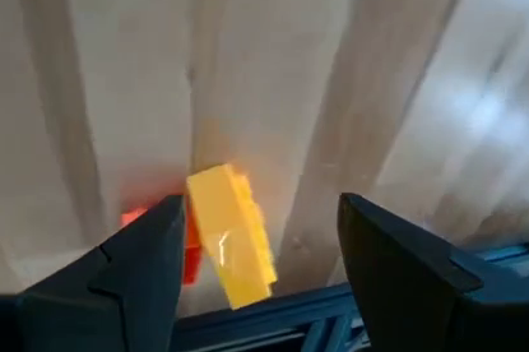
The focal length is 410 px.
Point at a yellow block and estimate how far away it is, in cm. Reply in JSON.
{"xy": [232, 234], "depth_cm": 15.9}
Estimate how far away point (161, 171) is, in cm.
16.5
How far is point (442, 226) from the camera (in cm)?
26.4
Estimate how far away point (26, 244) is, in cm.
17.3
